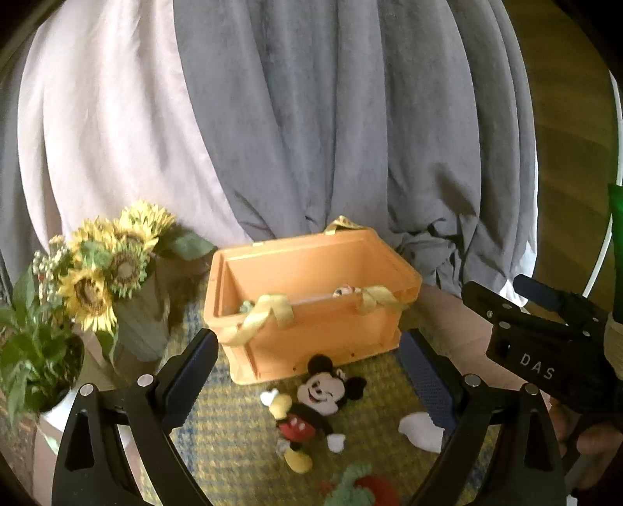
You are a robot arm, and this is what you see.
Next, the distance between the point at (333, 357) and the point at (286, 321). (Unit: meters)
0.134 meters
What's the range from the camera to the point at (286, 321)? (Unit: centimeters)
26.0 centimeters
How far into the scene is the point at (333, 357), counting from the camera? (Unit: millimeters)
347 millimeters
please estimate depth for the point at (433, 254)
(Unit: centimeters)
50.0 centimeters
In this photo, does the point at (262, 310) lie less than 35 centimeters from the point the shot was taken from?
Yes
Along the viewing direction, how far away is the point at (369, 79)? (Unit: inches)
11.5 inches
